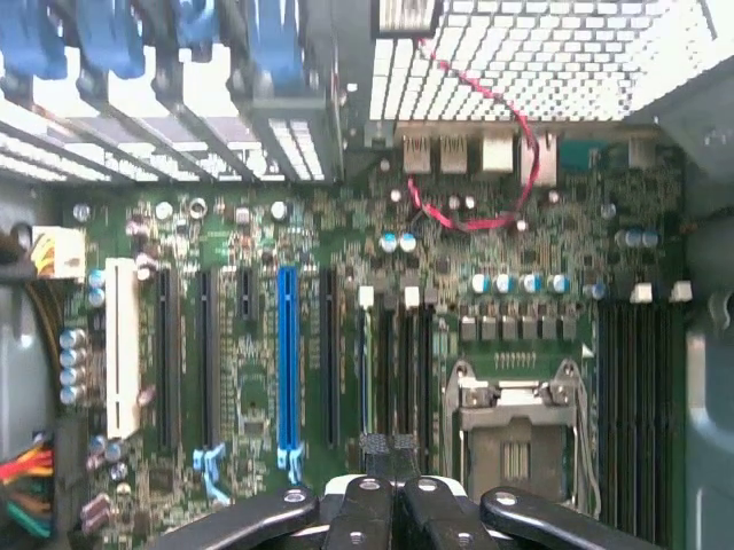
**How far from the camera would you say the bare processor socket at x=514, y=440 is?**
23.4 cm

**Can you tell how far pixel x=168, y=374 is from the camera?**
22.3 cm

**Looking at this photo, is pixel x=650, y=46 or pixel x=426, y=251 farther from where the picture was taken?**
pixel x=426, y=251

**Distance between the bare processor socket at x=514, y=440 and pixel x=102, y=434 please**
21.2 cm

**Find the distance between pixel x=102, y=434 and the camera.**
22.8 cm

